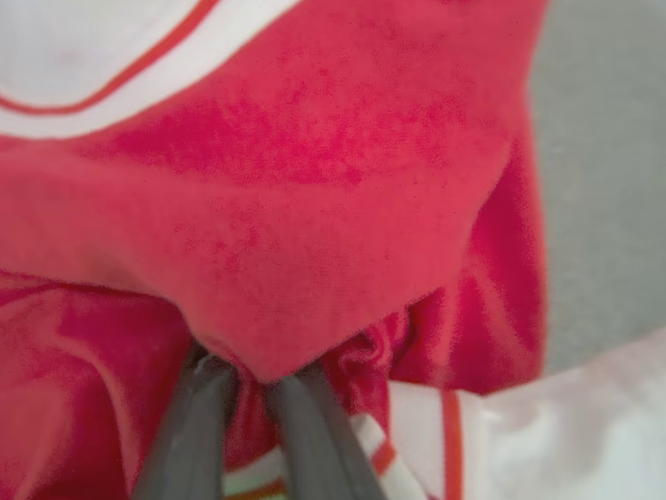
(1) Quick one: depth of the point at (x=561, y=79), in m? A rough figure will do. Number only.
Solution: 0.25
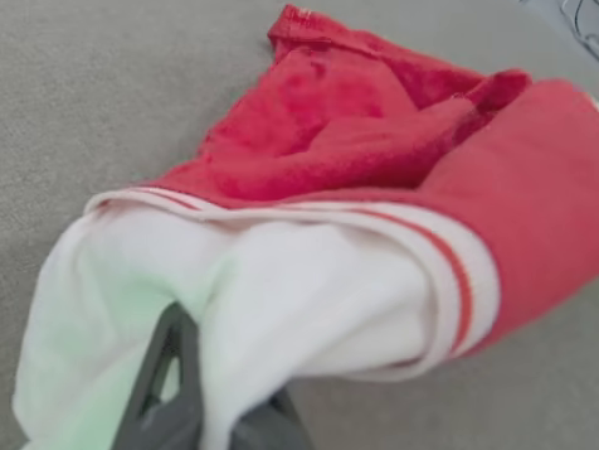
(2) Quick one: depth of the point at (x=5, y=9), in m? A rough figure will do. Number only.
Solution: 0.31
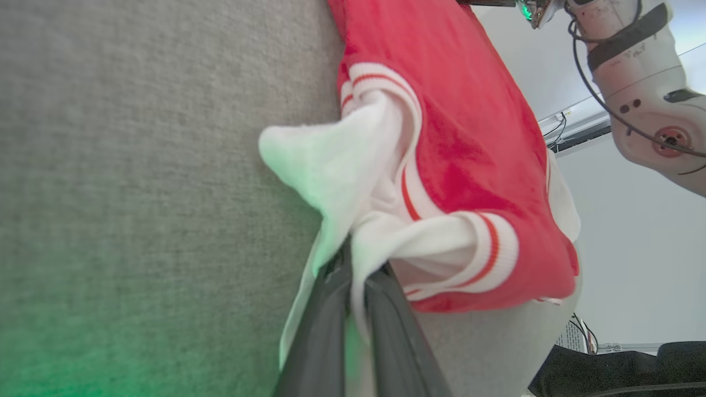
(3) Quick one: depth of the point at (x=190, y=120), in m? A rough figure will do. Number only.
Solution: 0.08
